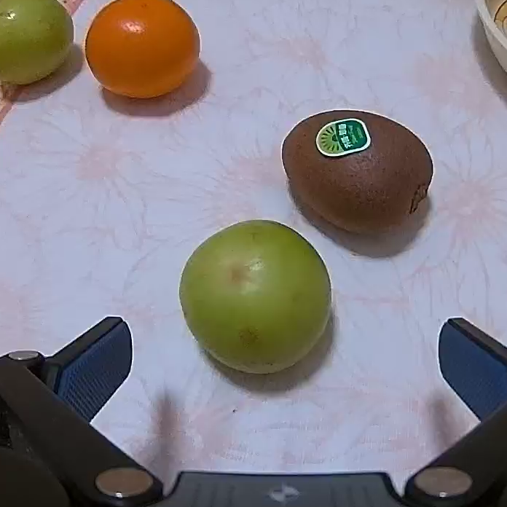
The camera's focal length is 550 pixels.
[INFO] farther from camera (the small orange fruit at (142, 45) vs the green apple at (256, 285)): The small orange fruit
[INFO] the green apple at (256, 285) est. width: 5.1cm
